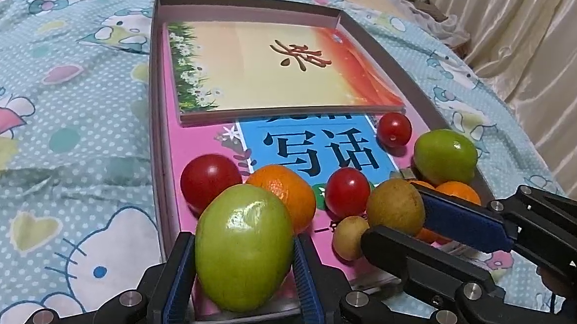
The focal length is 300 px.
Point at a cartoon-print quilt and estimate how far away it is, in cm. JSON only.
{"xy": [7, 192], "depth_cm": 13.6}
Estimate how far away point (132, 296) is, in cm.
7.7
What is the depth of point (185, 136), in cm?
19.3
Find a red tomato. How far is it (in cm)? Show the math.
Position in the image: (208, 174)
Endpoints: (183, 196), (231, 160)
Size in the image = sqrt((231 - 183)^2 + (196 - 160)^2) = 60 px
Actual size: about 3.0 cm
Distance from the camera = focal length * actual size / size in the image = 300 * 3.0 / 60 = 15.0 cm
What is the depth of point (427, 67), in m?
0.357
